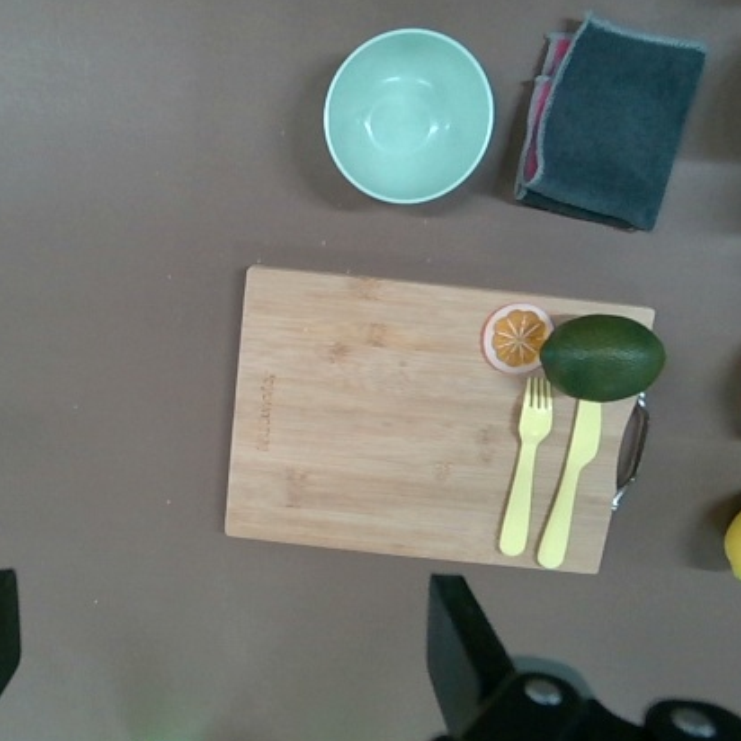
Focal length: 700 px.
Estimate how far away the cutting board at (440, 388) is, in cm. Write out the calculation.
Real size ≈ 23.7 cm
Edges: (424, 556), (451, 286)
Size in the image = sqrt((451 - 424)^2 + (556 - 286)^2) = 271 px
Distance = focal length * real size / size in the image = 700 * 23.7 / 271 = 61.2 cm
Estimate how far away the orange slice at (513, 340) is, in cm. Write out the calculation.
Real size ≈ 5.6 cm
Edges: (502, 369), (528, 304)
Size in the image = sqrt((528 - 502)^2 + (369 - 304)^2) = 70 px
Distance = focal length * real size / size in the image = 700 * 5.6 / 70 = 56.0 cm
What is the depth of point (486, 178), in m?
0.550
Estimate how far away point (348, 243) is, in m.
0.567
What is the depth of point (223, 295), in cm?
58.1
